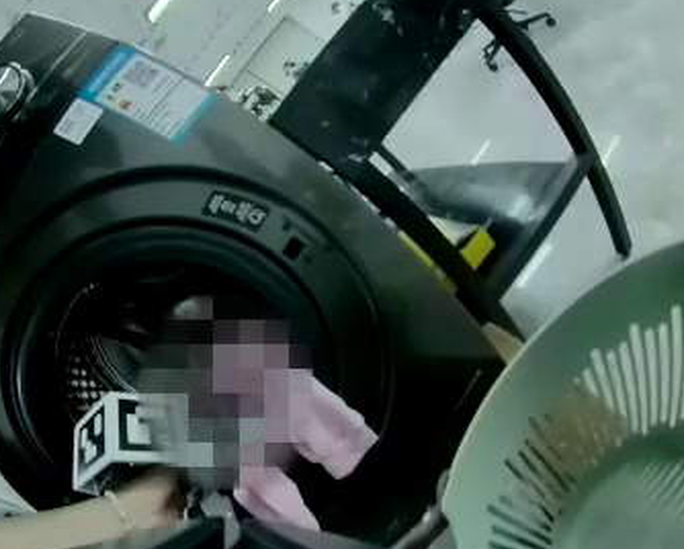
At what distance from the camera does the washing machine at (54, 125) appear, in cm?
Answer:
about 20.1 cm
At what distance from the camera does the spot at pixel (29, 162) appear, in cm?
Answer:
about 19.1 cm
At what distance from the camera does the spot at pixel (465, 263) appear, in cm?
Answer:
about 62.6 cm
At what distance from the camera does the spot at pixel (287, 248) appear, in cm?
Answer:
about 30.9 cm
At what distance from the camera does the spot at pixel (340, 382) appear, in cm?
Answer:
about 35.0 cm
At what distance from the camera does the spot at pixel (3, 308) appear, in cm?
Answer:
about 18.3 cm
